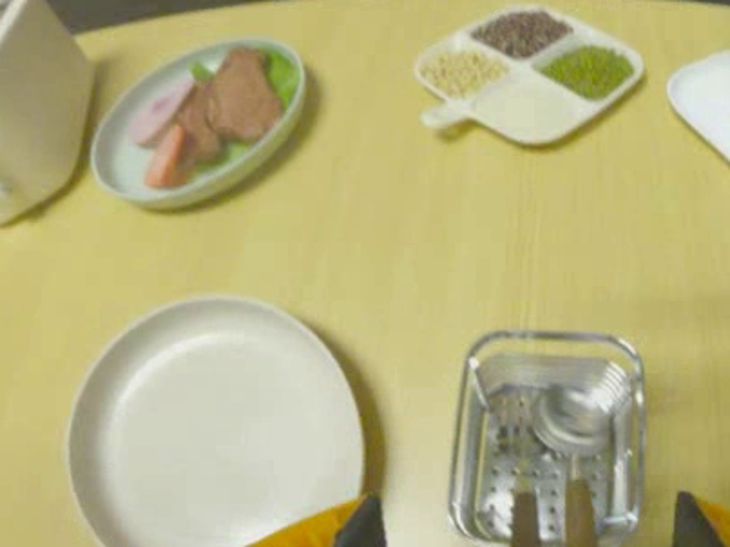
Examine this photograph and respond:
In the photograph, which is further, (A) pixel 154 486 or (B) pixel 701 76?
(B) pixel 701 76

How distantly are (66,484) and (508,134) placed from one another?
1.491 feet

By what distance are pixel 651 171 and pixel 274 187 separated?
29.6 cm

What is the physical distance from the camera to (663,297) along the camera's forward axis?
0.340 m

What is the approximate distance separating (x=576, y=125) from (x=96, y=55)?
2.155 ft

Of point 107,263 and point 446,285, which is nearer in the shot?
point 446,285

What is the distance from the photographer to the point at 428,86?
0.483m

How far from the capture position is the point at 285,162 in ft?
1.618

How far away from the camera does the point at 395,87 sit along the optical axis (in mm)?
516

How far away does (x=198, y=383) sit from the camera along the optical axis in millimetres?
385

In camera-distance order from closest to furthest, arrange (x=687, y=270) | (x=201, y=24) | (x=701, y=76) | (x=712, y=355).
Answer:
(x=712, y=355) → (x=687, y=270) → (x=701, y=76) → (x=201, y=24)

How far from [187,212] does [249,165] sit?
7.2cm

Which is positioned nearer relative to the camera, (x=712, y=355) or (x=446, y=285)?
(x=712, y=355)

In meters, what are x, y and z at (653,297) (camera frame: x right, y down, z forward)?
(0.180, 0.018, 0.343)

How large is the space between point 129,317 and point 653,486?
39.2 cm

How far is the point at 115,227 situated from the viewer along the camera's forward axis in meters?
0.506

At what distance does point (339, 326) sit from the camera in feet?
1.290

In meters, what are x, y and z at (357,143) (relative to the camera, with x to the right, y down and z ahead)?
(-0.010, -0.122, 0.485)

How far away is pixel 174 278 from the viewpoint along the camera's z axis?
454 millimetres

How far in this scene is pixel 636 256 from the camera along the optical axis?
36.2cm

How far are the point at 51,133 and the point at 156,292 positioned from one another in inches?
9.47

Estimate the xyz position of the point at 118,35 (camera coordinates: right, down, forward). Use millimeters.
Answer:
(-378, -372, 732)

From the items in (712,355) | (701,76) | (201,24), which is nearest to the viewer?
(712,355)
